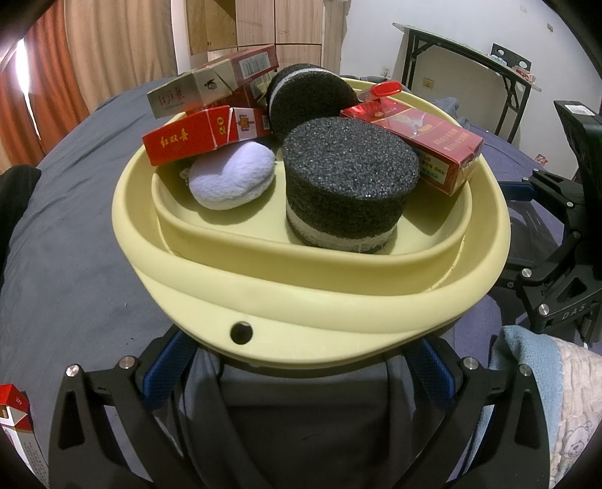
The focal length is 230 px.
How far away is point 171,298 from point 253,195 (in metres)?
0.07

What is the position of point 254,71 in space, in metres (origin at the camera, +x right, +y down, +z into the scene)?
(-0.026, -0.107, 0.109)

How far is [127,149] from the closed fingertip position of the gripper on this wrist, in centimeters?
23.7

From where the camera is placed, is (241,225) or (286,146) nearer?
(286,146)

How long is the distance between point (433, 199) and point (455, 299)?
3.18 inches

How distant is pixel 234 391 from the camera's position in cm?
8.1

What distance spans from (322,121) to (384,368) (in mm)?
118

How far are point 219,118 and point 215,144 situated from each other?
0.01 metres

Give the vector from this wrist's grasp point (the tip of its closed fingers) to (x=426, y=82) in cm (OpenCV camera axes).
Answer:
(100.7, -131.5, 110.8)

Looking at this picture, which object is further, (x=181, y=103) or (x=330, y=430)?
(x=181, y=103)

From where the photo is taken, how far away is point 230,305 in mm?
64

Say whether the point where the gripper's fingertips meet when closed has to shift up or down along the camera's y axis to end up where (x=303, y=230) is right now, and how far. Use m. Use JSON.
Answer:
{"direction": "up", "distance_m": 0.042}

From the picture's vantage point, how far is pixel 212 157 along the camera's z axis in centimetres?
10.7

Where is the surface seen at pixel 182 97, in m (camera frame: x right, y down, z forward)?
(-0.059, -0.078, 0.090)

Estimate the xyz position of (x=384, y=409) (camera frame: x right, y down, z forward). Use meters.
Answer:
(0.038, 0.070, 0.077)

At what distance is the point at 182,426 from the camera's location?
0.07 meters

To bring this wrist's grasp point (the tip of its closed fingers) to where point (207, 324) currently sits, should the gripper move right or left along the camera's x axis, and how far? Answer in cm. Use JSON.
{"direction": "left", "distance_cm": 2.6}

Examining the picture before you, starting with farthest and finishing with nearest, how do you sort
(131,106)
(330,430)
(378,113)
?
(131,106)
(378,113)
(330,430)

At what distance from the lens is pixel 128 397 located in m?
0.04

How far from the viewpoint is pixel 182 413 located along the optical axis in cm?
7.2

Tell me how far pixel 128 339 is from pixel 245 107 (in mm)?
146

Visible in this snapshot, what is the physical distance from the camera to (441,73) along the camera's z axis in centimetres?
110.6

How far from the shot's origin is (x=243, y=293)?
6.4 cm

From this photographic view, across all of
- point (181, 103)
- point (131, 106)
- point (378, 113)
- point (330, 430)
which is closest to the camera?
point (330, 430)

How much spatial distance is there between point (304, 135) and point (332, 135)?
0.01 meters

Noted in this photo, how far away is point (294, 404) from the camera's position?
0.08 metres

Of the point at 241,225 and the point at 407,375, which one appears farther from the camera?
the point at 241,225
